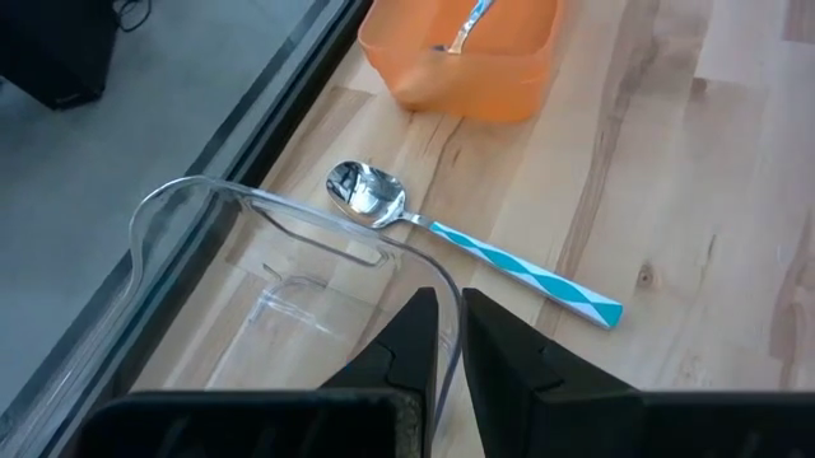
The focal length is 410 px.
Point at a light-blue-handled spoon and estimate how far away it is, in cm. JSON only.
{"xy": [366, 191], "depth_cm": 27.5}
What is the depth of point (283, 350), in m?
0.263
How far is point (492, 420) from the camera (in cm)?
7.6
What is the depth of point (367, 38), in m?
0.281
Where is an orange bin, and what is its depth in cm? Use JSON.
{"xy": [485, 83], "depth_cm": 26.3}
